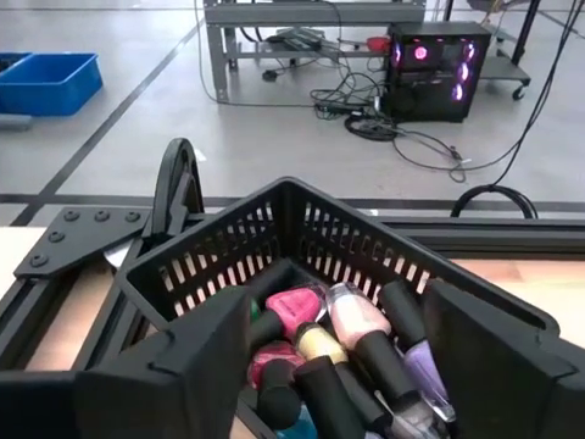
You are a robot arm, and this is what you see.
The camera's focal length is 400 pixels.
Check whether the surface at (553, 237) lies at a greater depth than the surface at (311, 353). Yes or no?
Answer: Yes
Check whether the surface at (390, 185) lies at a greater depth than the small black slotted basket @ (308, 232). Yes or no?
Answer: Yes
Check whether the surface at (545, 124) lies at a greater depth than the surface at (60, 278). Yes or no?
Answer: Yes
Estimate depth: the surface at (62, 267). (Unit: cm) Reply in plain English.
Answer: Approximately 22.3 centimetres.
